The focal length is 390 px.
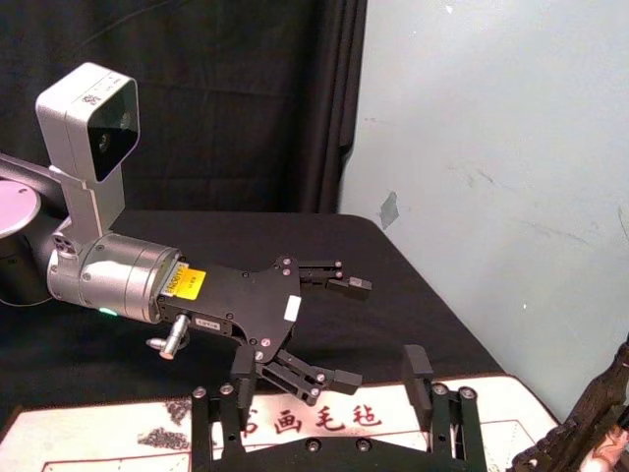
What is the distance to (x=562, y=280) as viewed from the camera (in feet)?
1.23

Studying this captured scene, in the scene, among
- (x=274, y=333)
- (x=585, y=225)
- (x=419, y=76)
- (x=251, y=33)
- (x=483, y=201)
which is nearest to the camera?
(x=274, y=333)

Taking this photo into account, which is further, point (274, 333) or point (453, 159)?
point (453, 159)

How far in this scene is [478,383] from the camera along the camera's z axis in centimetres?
40.7

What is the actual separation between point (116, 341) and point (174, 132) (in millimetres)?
524

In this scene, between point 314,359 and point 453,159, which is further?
point 453,159

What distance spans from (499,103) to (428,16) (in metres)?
0.23

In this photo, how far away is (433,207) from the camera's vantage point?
0.58 m

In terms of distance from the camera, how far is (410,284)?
1.888 feet

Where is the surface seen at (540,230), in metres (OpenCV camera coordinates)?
(0.237, -0.006, 0.400)

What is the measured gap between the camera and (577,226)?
360mm

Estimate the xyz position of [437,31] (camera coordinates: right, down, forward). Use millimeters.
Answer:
(183, -298, 561)

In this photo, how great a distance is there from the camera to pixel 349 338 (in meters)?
0.45

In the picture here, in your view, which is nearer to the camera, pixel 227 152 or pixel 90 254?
pixel 90 254

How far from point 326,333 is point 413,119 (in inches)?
15.31

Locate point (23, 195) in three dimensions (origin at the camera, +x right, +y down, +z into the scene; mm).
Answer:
(-202, -29, 268)

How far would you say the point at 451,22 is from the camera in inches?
20.88

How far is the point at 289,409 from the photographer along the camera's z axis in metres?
0.35

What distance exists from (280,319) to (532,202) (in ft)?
1.01

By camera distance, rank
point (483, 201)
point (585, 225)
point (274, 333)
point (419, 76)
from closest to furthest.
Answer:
1. point (274, 333)
2. point (585, 225)
3. point (483, 201)
4. point (419, 76)

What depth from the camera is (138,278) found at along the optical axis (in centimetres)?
26.1

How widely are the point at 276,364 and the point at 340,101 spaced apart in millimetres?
717

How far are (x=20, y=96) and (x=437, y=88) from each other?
0.70m
